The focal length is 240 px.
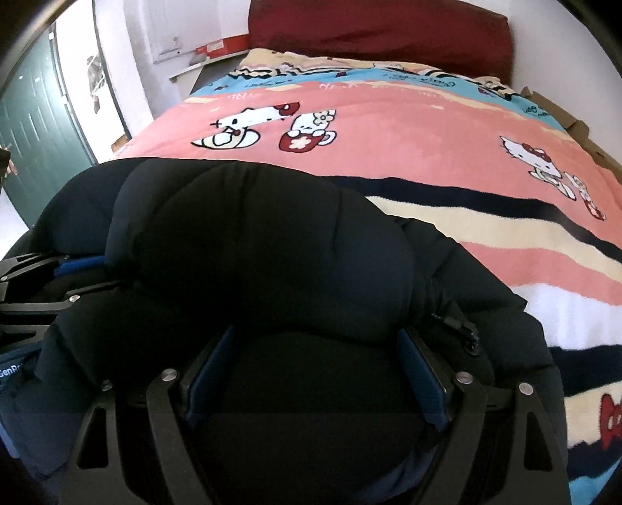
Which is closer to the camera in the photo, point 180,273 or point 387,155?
point 180,273

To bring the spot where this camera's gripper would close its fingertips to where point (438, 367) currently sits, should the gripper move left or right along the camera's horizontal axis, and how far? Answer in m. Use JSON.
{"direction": "right", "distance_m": 0.043}

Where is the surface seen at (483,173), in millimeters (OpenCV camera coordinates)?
(212, -116, 233)

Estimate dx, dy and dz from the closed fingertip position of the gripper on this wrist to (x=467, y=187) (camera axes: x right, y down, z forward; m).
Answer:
(0.166, -0.123, 0.087)

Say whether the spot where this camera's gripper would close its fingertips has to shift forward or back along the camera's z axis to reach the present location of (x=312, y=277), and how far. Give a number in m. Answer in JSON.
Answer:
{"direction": "back", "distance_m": 0.031}

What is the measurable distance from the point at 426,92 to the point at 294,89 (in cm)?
37.1

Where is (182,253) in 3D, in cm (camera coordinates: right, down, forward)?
(-6.0, -0.6, 9.6)

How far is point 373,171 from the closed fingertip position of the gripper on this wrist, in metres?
0.206

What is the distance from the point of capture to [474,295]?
4.09 inches

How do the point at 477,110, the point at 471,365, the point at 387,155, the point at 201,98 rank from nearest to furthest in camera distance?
the point at 471,365, the point at 387,155, the point at 477,110, the point at 201,98

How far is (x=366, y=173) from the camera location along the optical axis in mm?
259

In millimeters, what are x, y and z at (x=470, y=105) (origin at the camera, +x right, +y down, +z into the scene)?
(432, -446, 450)

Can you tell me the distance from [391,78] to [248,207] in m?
0.822

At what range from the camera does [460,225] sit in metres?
0.186

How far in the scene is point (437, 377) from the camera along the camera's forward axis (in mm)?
67

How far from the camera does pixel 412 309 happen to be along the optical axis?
0.104m

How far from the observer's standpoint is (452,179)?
22.8 cm

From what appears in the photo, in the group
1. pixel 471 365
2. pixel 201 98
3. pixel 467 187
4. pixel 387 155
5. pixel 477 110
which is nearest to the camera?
pixel 471 365

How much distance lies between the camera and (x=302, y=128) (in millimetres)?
347

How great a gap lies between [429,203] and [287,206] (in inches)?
6.54

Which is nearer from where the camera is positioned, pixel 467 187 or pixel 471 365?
pixel 471 365

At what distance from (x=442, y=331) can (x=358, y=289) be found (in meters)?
0.045

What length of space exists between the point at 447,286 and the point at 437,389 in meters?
0.062

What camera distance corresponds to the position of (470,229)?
18.1 cm

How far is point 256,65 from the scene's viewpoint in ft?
2.812

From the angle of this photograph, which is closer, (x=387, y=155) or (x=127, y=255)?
(x=127, y=255)

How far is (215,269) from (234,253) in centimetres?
1.1
